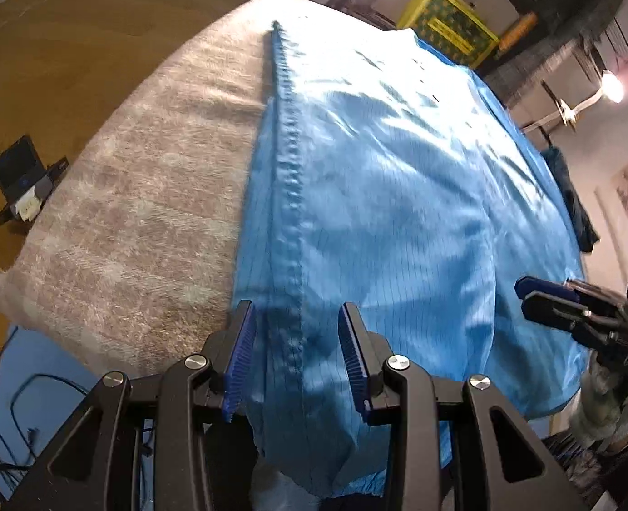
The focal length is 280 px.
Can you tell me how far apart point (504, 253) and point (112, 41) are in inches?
43.37

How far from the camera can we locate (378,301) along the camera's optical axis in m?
0.157

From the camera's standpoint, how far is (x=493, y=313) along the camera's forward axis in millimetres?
176

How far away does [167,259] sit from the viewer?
0.132m

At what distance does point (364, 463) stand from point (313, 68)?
1.014 feet

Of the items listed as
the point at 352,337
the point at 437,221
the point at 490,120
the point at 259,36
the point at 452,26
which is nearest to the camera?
the point at 352,337

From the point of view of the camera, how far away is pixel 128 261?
0.403 ft

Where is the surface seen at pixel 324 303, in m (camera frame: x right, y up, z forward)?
(0.005, -0.023, 0.133)

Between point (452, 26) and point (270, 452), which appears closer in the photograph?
point (270, 452)

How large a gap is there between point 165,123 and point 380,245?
170 millimetres

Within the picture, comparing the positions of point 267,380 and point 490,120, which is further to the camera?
point 490,120

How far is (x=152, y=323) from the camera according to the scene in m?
0.118

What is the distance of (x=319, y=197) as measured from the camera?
15.8 centimetres

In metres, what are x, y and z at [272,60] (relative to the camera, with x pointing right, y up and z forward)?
(-0.040, 0.200, 0.233)

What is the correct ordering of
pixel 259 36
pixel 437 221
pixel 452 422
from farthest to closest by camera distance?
1. pixel 259 36
2. pixel 437 221
3. pixel 452 422

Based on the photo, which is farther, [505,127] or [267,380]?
[505,127]

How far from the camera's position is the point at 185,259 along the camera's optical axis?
5.36 inches

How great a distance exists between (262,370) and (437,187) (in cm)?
20.7

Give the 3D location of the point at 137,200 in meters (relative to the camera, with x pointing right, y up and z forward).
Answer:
(-0.101, 0.031, 0.135)

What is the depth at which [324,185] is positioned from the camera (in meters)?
0.165

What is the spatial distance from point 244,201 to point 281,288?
2.54 inches

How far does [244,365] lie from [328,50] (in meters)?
0.341

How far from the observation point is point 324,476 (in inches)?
4.17
